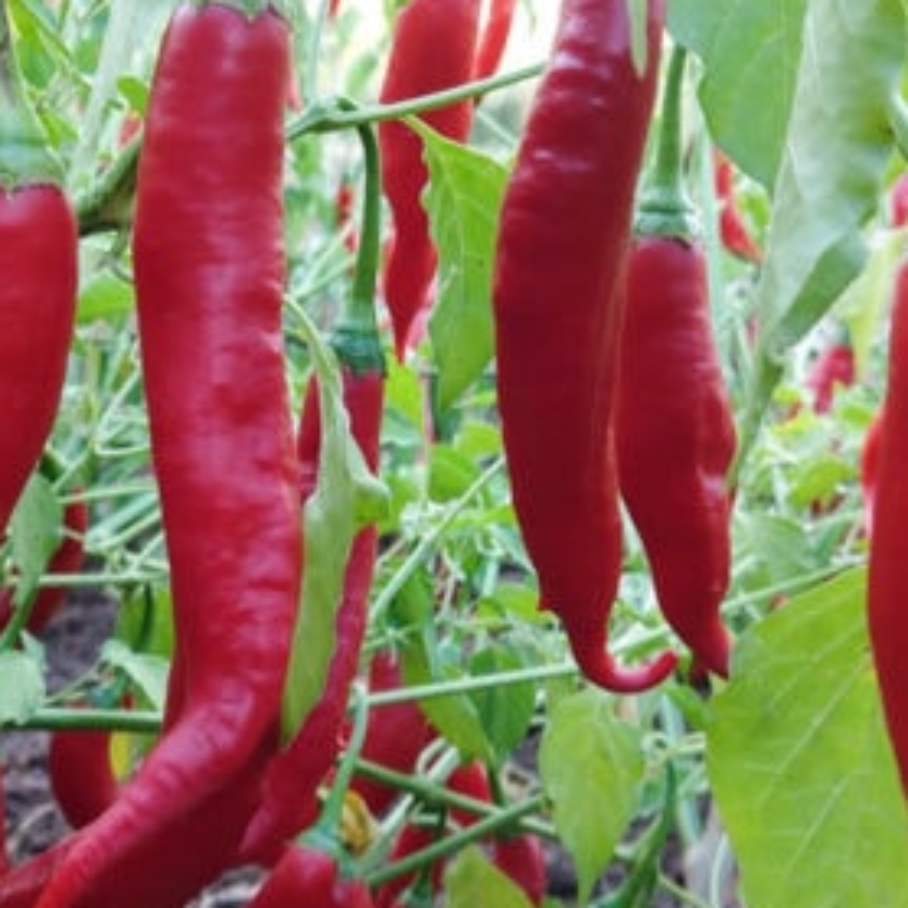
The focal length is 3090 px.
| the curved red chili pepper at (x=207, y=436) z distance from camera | 42.1 centimetres. |
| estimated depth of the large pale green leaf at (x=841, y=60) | 38.2 centimetres. |
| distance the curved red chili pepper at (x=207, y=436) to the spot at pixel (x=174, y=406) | 0.6 centimetres. |
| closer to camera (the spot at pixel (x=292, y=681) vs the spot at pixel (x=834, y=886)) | The spot at pixel (x=292, y=681). |
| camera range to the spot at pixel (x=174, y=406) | 42.1 centimetres. |
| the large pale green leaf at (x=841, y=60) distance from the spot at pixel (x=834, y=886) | 17.6 centimetres. |
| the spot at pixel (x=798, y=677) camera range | 50.8 centimetres. |
